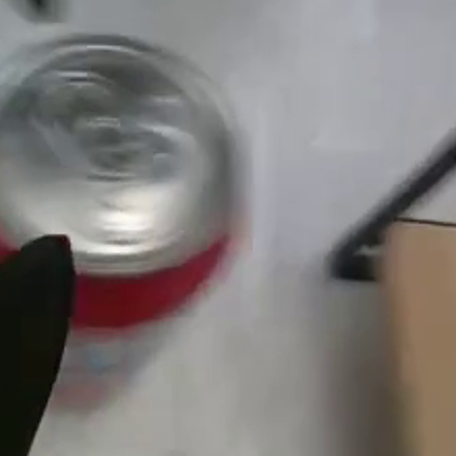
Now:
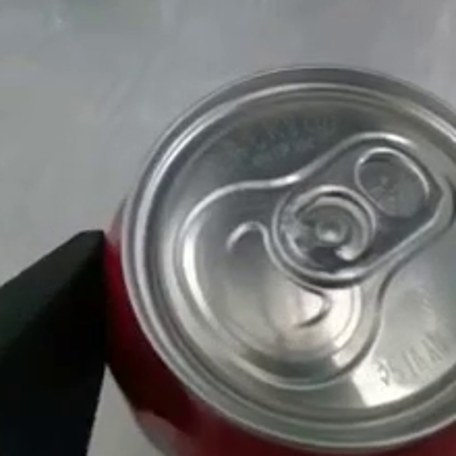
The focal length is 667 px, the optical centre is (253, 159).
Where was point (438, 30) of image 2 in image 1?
[258, 29]
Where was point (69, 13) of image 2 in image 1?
out of view
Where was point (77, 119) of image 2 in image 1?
out of view
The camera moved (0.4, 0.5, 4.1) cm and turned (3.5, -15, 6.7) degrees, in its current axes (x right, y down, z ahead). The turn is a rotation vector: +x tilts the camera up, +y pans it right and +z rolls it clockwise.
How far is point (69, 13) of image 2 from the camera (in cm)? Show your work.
In image 1: out of view, so can't triangulate
Depth by eye ≈ 27.0 cm
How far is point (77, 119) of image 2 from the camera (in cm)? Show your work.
In image 1: out of view, so can't triangulate
Depth by eye ≈ 24.1 cm
